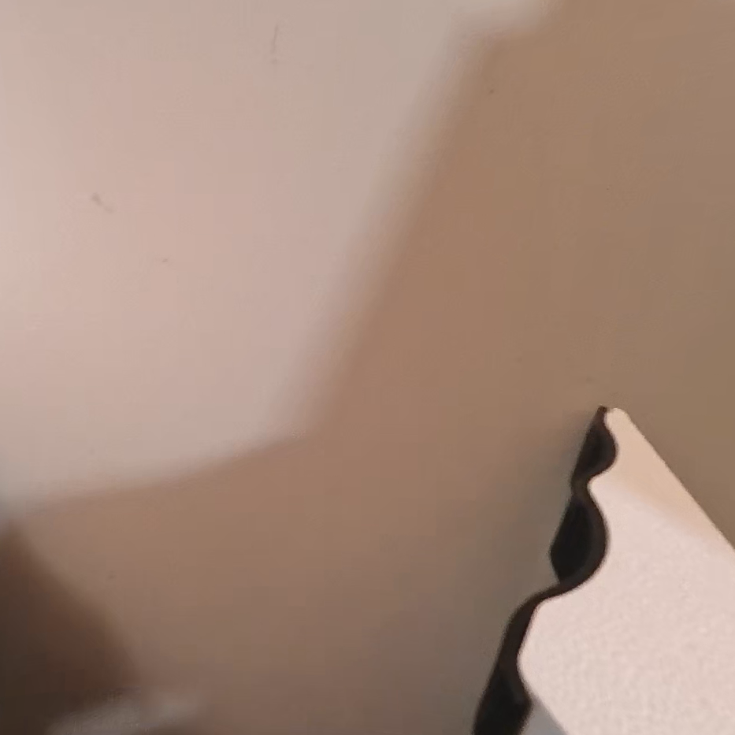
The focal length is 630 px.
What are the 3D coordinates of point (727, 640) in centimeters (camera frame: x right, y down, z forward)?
(4.0, 3.2, 8.0)

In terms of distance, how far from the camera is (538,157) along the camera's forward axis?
17.0 centimetres

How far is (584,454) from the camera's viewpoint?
5.17 inches

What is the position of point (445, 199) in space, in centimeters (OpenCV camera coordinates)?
(1.6, -3.9, 16.2)

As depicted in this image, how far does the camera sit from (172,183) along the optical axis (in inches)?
5.86

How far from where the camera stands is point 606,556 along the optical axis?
0.090 metres

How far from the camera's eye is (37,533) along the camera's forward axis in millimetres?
121

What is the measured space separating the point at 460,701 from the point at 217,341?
9.2 centimetres

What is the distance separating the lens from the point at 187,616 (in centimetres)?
12.4

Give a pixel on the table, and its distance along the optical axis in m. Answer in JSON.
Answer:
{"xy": [135, 76], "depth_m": 0.154}

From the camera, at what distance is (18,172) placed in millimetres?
141

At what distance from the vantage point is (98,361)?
13.4 centimetres
